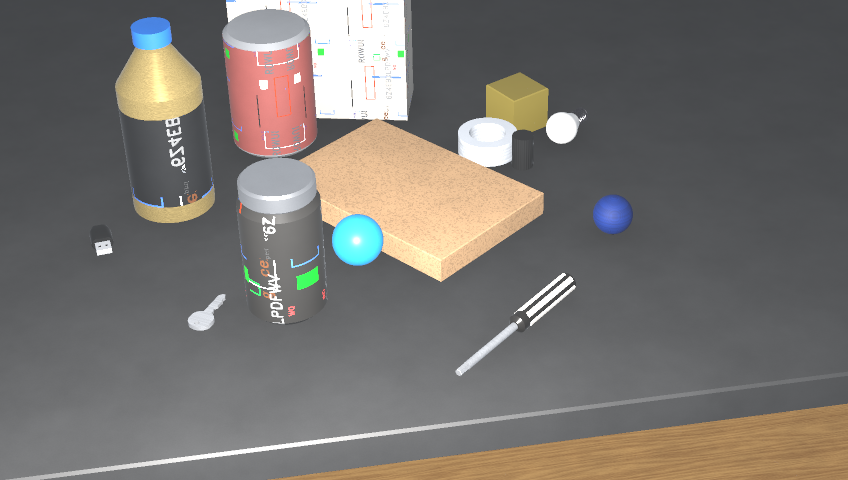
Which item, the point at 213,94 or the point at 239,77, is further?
the point at 213,94

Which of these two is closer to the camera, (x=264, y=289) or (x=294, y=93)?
(x=264, y=289)

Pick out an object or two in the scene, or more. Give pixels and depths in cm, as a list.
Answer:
- screwdriver [526, 316]: 105.0 cm
- key [206, 315]: 107.5 cm

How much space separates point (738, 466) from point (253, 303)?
1.097 meters

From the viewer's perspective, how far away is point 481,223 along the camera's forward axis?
3.730ft

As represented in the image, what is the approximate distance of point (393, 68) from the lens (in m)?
1.284

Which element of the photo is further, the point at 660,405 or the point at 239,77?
the point at 239,77

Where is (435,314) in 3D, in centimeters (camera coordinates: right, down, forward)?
(0.8, 5.5, 107.7)

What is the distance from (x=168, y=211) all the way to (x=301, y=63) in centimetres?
16.9

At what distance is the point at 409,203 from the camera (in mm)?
1162

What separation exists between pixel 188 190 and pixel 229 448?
28.2cm

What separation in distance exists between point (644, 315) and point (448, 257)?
0.153 metres

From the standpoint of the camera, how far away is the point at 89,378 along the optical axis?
1024 mm

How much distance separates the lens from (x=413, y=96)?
53.15 inches

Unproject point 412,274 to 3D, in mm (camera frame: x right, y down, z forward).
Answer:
(-9, 26, 1119)

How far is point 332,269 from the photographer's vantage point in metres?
1.126

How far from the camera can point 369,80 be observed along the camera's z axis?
1.292m

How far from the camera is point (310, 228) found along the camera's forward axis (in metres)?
1.028
